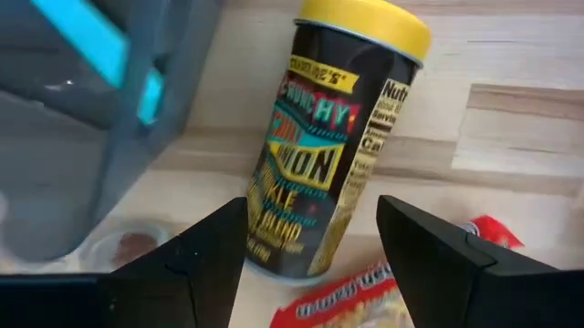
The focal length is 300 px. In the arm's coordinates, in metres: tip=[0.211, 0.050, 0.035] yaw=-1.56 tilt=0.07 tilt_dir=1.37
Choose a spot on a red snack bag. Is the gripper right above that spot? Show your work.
Red snack bag: pixel (358, 302)
Going straight down, the gripper lands at: (318, 207)
Offset right in the picture ≈ 0.022 m
Offset up in the picture ≈ -0.064 m
Picture right, in the arm's axes = (cos(yaw), sin(yaw)) = (cos(-1.56), sin(-1.56)) = (0.011, -1.000)
Picture up, in the arm's axes = (-sin(yaw), cos(yaw)) = (1.000, 0.011)
Move = offset right · picture right + offset up · picture up = 0.022 · (0.011, -1.000) + (-0.064) · (1.000, 0.011) = (-0.064, -0.023) m
Goal = tip + move = (0.211, 0.050) + (-0.064, -0.023) = (0.147, 0.027) m
Length of the move = √((-0.064)² + (-0.023)²) = 0.068 m
Lined up (within 0.02 m)? 0.068 ≥ 0.02, so no
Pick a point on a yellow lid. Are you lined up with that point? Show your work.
Yellow lid: pixel (371, 18)
Going straight down, the gripper lands at: (318, 207)
Offset right in the picture ≈ 0.015 m
Offset up in the picture ≈ 0.066 m
Picture right, in the arm's axes = (cos(yaw), sin(yaw)) = (cos(-1.56), sin(-1.56)) = (0.011, -1.000)
Picture up, in the arm's axes = (-sin(yaw), cos(yaw)) = (1.000, 0.011)
Move = offset right · picture right + offset up · picture up = 0.015 · (0.011, -1.000) + 0.066 · (1.000, 0.011) = (0.066, -0.014) m
Goal = tip + move = (0.211, 0.050) + (0.066, -0.014) = (0.277, 0.036) m
Length of the move = √(0.066² + (-0.014)²) = 0.067 m
Lined up (within 0.02 m)? 0.067 ≥ 0.02, so no
